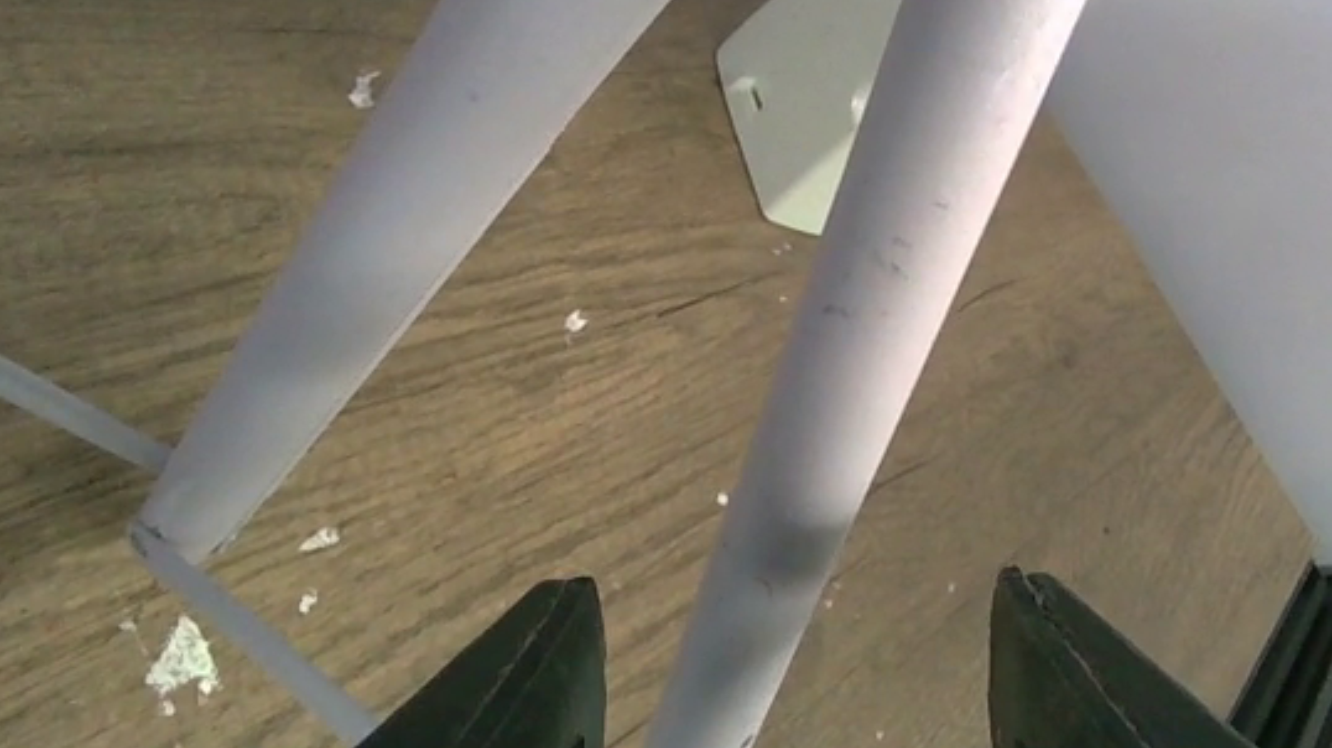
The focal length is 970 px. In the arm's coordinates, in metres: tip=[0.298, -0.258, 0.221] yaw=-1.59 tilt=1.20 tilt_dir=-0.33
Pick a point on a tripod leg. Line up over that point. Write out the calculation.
Tripod leg: pixel (994, 3)
Where the gripper would land: (722, 664)
Gap right in the picture: about -0.021 m, after correcting for the viewing angle (in raw pixels, the point is right of the landing spot)
Gap up in the picture: about 0.029 m
Picture right, in the arm's axes = (cos(yaw), sin(yaw)) = (cos(-1.59), sin(-1.59)) = (-0.019, -1.000)
Picture up, in the arm's axes = (-sin(yaw), cos(yaw)) = (1.000, -0.019)
Move = gap right * picture right + gap up * picture up = -0.021 * (-0.019, -1.000) + 0.029 * (1.000, -0.019) = (0.029, 0.020) m
Target = tip + move = (0.298, -0.258) + (0.029, 0.020) = (0.327, -0.238) m
Distance to move = sqrt(0.029^2 + 0.020^2) = 0.035 m
Lined up already (within 0.02 m)? 0.035 >= 0.02, so no
